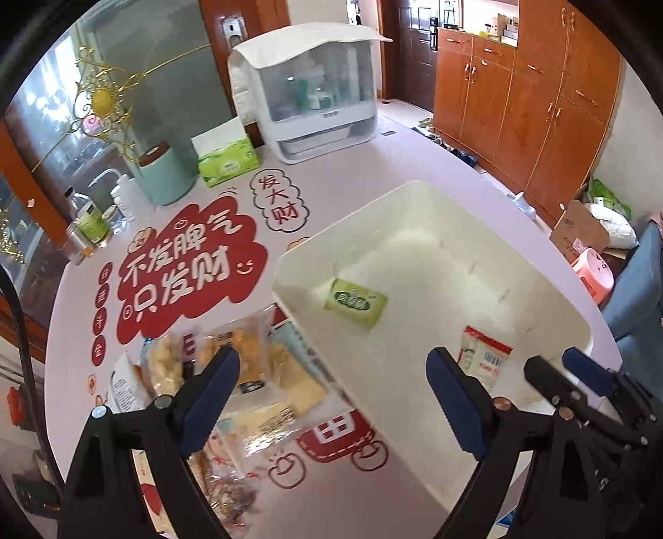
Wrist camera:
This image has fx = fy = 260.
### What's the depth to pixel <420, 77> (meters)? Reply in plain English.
From the viewpoint of this photo, pixel <420, 77> is 2.042 meters away.

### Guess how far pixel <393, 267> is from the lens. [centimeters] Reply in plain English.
The camera is separated from pixel <393, 267> by 34.0 centimeters.

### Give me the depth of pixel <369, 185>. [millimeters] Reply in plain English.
Pixel <369, 185> appears at a camera distance of 447 millimeters.

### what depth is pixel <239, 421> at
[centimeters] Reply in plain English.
Pixel <239, 421> lies at roughly 22.6 centimeters from the camera.

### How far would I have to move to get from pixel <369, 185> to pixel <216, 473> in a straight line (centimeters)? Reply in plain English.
Measured in 3D, the distance from pixel <369, 185> to pixel <216, 473> is 51.2 centimeters.

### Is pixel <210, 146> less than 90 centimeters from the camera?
yes

